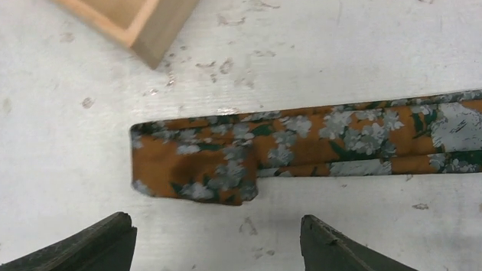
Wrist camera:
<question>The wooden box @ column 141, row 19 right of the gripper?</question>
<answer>No.</answer>
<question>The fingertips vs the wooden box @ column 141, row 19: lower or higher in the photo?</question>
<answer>Lower.</answer>
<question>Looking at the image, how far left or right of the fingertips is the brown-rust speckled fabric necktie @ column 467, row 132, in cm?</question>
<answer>16.0 cm to the right.</answer>
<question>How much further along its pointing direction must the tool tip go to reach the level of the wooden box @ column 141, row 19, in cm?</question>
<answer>Roughly 9.3 cm.</answer>
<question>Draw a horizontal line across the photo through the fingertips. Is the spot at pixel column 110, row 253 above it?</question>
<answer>No.</answer>
